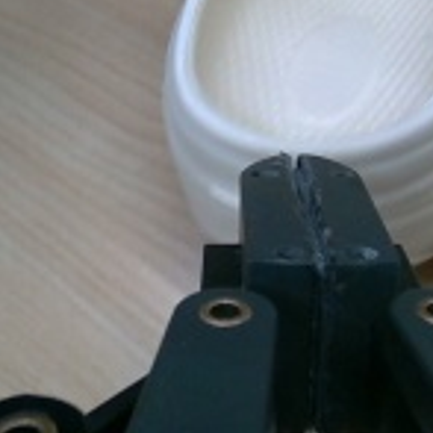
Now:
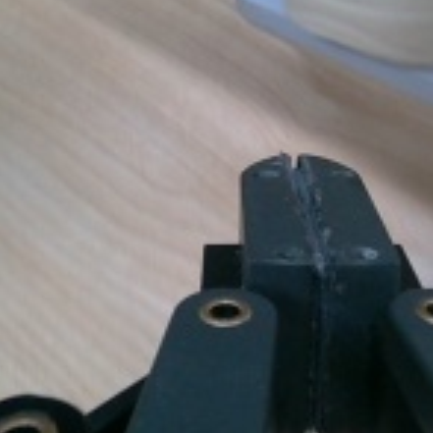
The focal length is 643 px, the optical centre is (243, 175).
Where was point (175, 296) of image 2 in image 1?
[183, 189]
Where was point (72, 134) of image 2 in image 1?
[83, 57]
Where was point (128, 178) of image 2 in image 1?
[137, 92]
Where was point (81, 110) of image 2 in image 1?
[91, 37]
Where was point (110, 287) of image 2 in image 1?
[121, 185]
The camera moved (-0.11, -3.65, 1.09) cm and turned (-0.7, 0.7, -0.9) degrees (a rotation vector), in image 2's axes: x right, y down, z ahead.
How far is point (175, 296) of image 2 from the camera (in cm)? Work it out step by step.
Match in image 1: (183, 189)
Lens distortion: small
Corrected for the turn = (183, 189) rotated by (0.7, -0.7, 0.9) degrees = (175, 180)
Shift in y = 180 − 296 = -116 px
Pixels from centre = 180 − 175 = 5 px
Depth = (focal length × move down − pixels from centre × move ahead) ÷ shift = (643 × (-3.65) − 5 × 1.09) ÷ (-116) = (-2346.95 − 5.45) ÷ (-116) = -2352.4 ÷ (-116) = 20.3 cm
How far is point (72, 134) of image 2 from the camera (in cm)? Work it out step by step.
Match in image 1: (83, 57)
Lens distortion: small
Corrected for the turn = (83, 57) rotated by (0.7, -0.7, 0.9) degrees = (76, 46)
Shift in y = 46 − 134 = -88 px
Pixels from centre = 46 − 175 = -129 px
Depth = (focal length × move down − pixels from centre × move ahead) ÷ shift = (643 × (-3.65) − (-129) × 1.09) ÷ (-88) = (-2346.95 − (-140.61)) ÷ (-88) = -2206.34 ÷ (-88) = 25.1 cm
